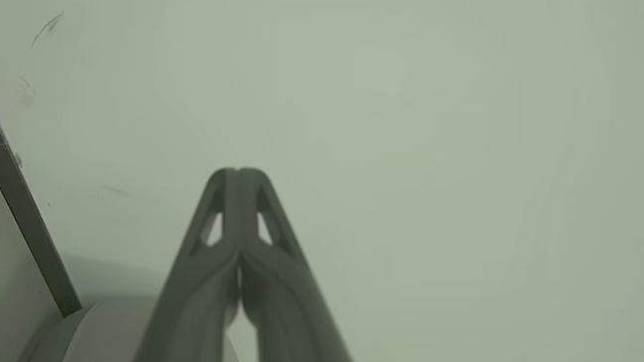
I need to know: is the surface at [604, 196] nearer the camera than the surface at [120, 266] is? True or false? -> True
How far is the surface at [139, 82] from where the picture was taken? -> 58.0 centimeters
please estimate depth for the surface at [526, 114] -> 60.3 centimeters
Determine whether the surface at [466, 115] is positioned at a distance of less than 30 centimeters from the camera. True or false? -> False
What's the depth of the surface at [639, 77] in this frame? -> 57.1 centimeters
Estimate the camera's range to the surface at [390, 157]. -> 64.4 centimeters
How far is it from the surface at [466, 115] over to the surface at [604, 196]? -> 21.4 centimeters
